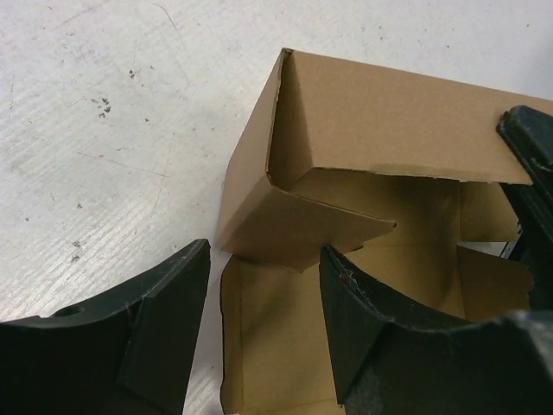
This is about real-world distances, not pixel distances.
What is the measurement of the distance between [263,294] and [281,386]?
2.03 inches

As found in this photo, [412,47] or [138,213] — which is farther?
[412,47]

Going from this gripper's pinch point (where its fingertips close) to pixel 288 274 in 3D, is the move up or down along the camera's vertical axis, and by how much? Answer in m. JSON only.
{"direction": "down", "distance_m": 0.020}

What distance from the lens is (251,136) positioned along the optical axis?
143 mm

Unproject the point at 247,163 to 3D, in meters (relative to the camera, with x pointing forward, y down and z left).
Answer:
(0.141, -0.020, 0.011)

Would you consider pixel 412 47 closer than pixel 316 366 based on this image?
No

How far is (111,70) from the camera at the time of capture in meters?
0.19

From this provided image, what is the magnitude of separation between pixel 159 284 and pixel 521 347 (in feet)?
0.27

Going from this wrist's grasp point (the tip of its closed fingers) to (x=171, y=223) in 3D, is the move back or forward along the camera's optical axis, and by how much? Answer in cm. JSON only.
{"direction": "forward", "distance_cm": 3.6}

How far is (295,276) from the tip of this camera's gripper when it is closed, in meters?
0.06

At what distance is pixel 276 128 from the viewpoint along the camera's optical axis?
125mm

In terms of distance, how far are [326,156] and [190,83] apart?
136 millimetres

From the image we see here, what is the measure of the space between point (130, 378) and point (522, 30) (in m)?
0.44

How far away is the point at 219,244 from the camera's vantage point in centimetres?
18.5

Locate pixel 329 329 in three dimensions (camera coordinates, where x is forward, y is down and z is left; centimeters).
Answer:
(12.0, 4.2, -1.9)

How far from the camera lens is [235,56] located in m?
0.22

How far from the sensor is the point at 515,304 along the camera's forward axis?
20.7 cm

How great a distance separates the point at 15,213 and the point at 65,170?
0.099 feet

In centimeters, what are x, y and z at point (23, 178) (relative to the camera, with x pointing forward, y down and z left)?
(16.5, -1.6, 12.3)

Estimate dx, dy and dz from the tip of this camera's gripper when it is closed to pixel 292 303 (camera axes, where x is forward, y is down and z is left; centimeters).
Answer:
(5.1, 3.7, -1.5)

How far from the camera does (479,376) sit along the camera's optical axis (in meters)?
0.04

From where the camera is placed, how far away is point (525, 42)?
33.6 centimetres

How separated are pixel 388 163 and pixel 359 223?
3.1cm

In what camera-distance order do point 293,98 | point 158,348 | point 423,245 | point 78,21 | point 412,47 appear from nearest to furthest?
point 158,348, point 293,98, point 78,21, point 423,245, point 412,47

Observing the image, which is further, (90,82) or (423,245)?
(423,245)

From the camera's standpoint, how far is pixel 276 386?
7.42 inches

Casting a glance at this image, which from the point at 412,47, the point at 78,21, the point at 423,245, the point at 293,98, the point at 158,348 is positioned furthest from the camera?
the point at 412,47
